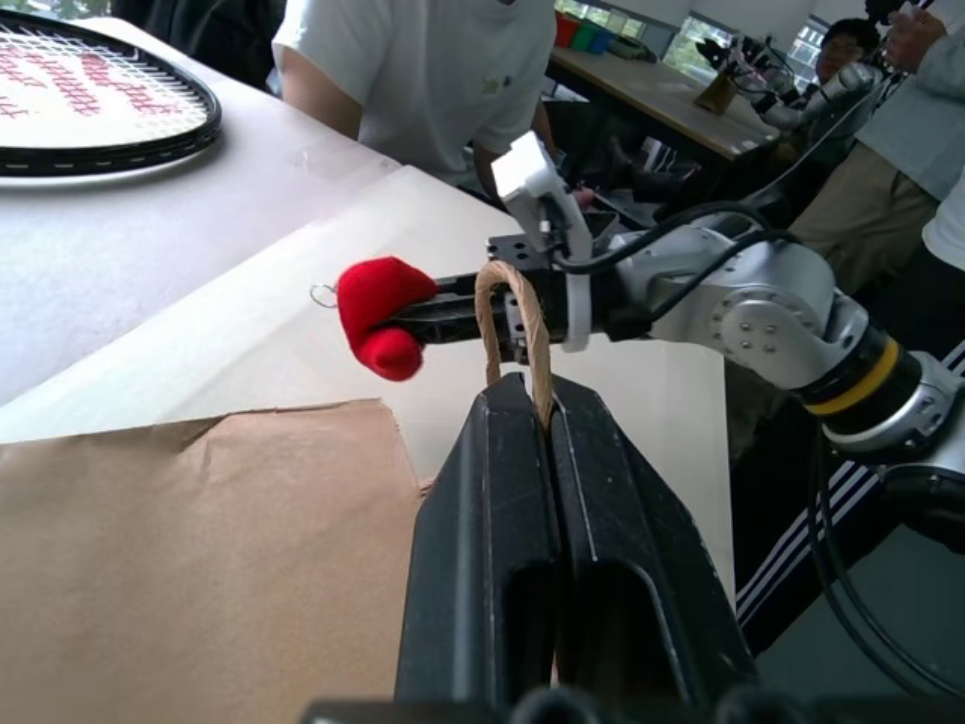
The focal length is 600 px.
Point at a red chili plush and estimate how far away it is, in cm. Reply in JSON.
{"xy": [377, 287], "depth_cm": 26.6}
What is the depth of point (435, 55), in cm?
74.2
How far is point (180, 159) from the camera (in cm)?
47.3
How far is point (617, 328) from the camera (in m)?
0.289
